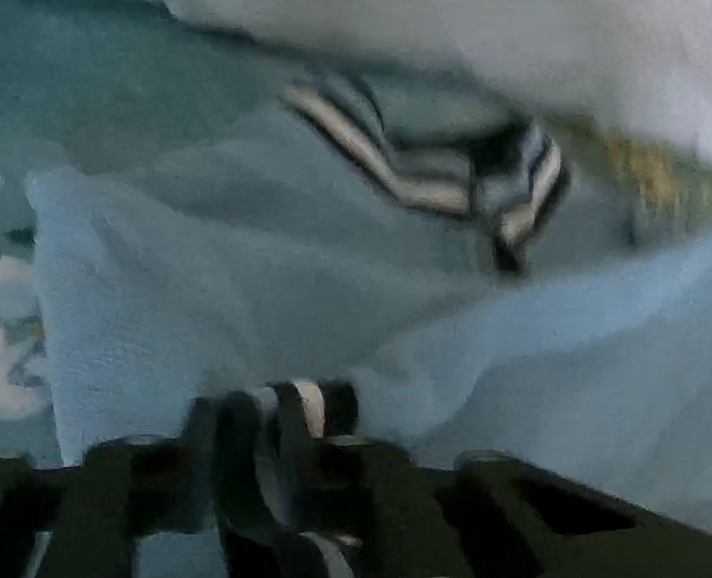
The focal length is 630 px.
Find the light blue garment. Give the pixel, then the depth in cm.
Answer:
(547, 369), 21.9 cm

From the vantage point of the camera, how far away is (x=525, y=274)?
10.23 inches

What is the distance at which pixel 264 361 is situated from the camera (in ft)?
0.586

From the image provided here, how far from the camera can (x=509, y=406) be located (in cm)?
20.5

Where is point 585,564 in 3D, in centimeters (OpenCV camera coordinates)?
(2.8, 3.2, 6.7)

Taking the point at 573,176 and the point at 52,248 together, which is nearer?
the point at 52,248

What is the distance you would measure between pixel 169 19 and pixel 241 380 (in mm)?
193

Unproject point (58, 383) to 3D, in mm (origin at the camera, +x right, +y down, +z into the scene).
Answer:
(-79, 26, 156)

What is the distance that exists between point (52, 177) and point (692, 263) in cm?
26.7

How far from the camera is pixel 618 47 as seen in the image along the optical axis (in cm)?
37.1

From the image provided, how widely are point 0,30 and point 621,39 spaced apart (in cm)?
36.9

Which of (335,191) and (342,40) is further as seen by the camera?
(342,40)

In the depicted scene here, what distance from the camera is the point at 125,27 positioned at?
260 millimetres

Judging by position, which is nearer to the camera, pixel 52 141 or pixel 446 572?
pixel 446 572

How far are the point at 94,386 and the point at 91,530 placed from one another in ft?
0.310

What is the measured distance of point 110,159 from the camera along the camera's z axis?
22.5cm

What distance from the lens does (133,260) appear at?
171 millimetres

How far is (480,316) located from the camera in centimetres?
20.0
